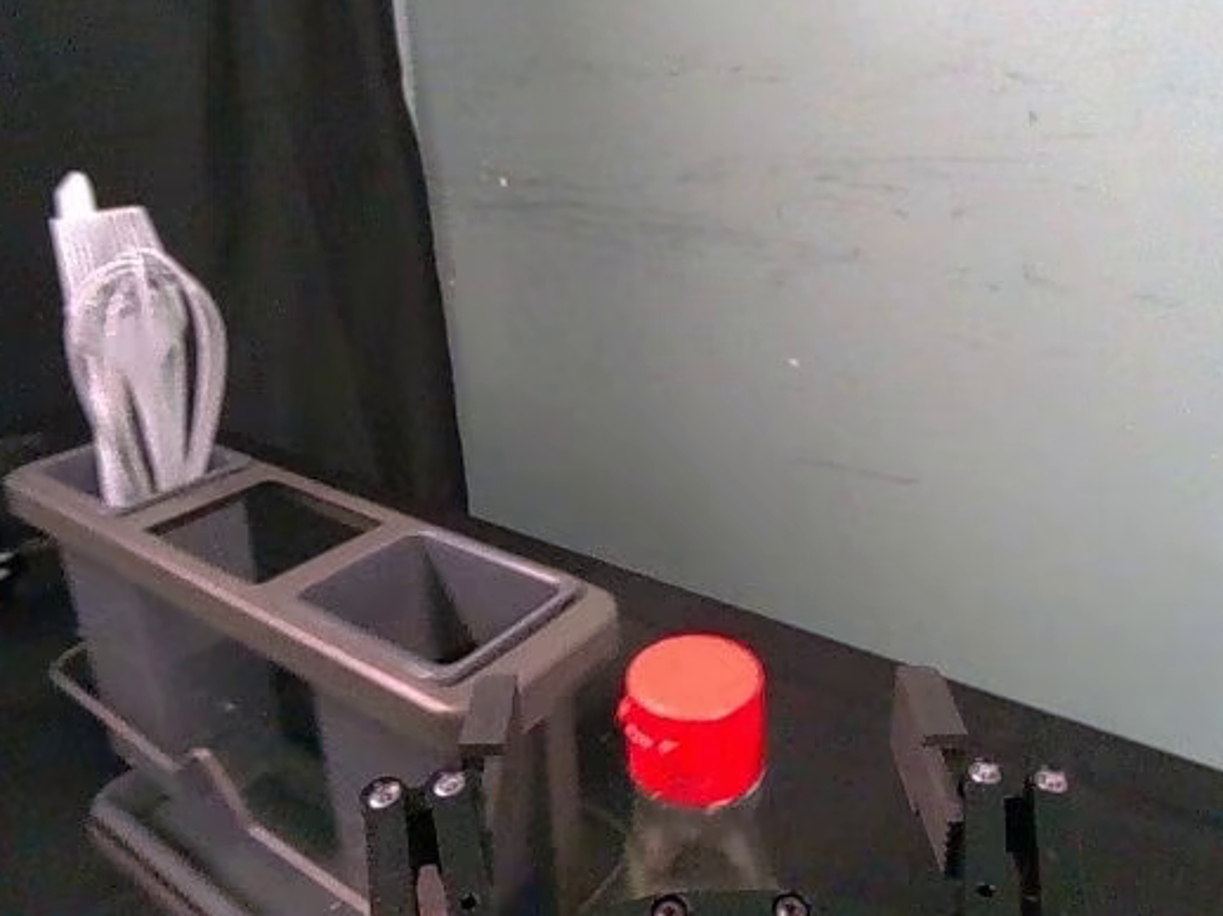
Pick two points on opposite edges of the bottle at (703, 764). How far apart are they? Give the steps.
Physical span ~ 2.8 cm
Opposite edges: (630, 768), (764, 761)
Span in pixels = sqrt((764 - 630)**2 + (768 - 761)**2) = 134 px
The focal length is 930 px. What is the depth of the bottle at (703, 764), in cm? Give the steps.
Depth = focal length * physical span / span in pixels = 930 * 2.8 / 134 = 19.4 cm
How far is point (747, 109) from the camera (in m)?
0.762
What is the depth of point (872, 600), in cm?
82.9
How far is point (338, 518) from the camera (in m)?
0.302
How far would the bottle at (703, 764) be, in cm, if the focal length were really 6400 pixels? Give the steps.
Depth = focal length * physical span / span in pixels = 6400 * 2.8 / 134 = 133.7 cm
